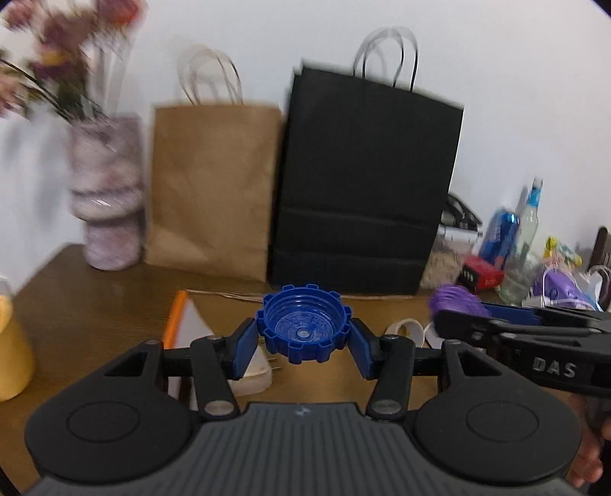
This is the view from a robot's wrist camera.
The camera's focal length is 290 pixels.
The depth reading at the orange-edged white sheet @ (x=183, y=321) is 245 mm.
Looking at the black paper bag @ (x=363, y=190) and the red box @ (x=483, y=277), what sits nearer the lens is the black paper bag.
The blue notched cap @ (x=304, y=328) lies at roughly 151 mm from the camera.
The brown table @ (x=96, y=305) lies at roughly 316 mm from the camera.
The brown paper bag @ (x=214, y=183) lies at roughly 397 mm from the camera.
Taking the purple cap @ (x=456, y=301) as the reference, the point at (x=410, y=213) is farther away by 229 mm.
